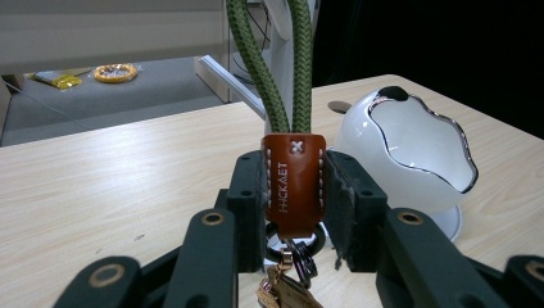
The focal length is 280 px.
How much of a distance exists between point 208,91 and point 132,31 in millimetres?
661

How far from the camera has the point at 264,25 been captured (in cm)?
157.7

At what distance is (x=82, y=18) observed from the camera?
1.168 meters

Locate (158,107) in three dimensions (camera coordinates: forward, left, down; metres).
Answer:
(1.680, 0.687, -0.285)

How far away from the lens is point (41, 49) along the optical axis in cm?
116.1

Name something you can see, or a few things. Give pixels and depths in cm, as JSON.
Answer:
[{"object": "keychain", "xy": [293, 184], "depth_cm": 8.9}]

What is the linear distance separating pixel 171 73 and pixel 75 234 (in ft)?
6.654

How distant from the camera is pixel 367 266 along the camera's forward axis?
0.077 meters

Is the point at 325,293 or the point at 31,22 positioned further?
the point at 31,22

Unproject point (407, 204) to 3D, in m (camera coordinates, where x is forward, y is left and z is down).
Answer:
(0.238, -0.116, 0.043)

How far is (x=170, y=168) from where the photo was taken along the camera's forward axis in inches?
12.90

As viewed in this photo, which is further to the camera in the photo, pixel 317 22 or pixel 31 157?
pixel 317 22

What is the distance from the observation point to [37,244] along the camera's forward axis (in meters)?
0.236

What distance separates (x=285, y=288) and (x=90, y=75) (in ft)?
7.584

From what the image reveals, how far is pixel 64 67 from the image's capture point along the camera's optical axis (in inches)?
48.96

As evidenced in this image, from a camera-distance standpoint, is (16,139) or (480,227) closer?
(480,227)

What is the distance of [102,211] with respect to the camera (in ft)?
0.885

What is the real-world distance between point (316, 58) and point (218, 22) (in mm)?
556
